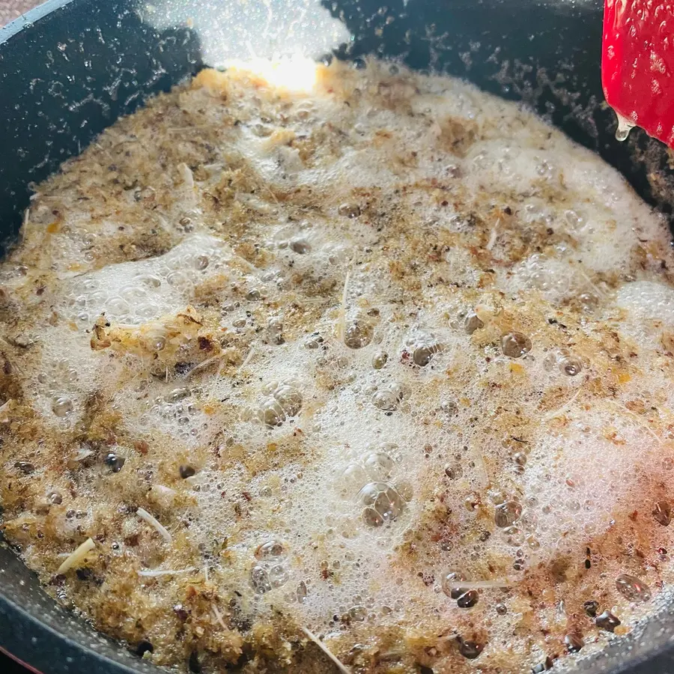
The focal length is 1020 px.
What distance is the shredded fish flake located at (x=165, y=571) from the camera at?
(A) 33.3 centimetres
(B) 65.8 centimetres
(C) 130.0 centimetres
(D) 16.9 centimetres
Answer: (A) 33.3 centimetres
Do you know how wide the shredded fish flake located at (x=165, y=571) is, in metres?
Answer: 0.002 metres.
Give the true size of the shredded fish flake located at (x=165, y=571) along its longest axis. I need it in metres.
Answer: 0.019 metres.
